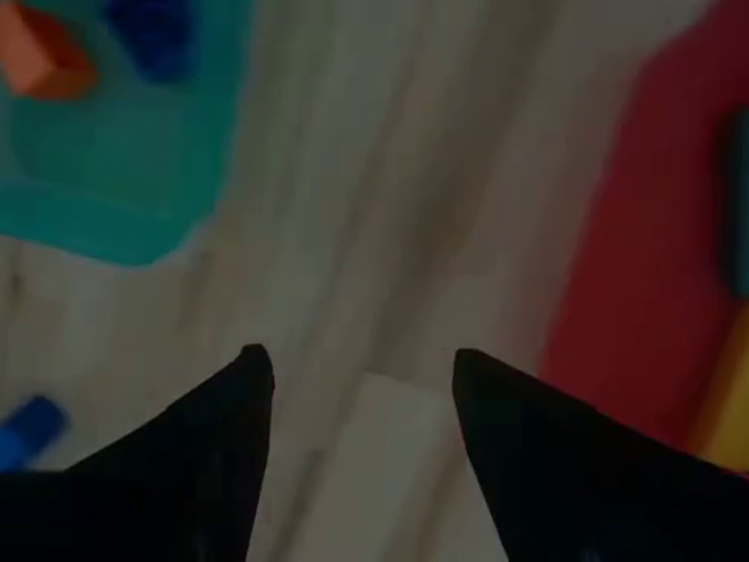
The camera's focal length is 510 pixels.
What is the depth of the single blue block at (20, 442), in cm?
25.5
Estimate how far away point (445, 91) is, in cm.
21.2
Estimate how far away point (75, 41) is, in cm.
22.3
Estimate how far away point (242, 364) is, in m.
0.10
